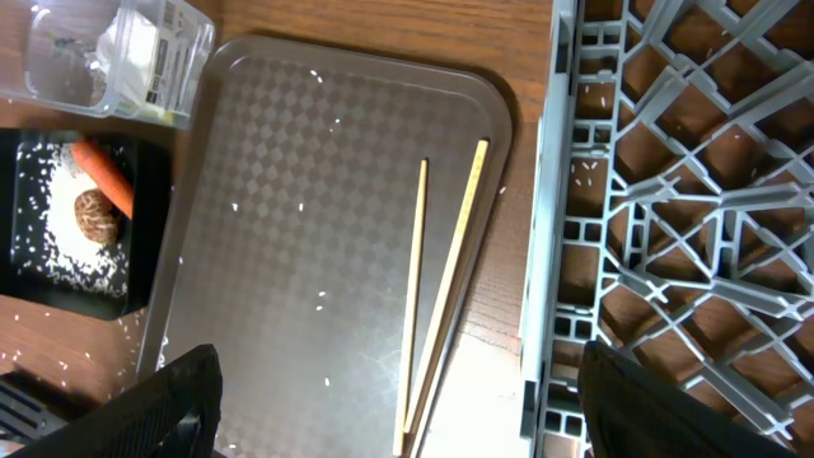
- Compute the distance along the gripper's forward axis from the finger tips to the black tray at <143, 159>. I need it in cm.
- 31.8 centimetres.
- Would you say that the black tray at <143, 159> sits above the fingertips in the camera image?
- Yes.
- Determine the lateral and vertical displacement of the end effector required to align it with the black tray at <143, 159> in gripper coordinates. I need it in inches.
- 10.1 inches left; 1.4 inches down.
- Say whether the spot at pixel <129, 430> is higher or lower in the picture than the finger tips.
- Lower.
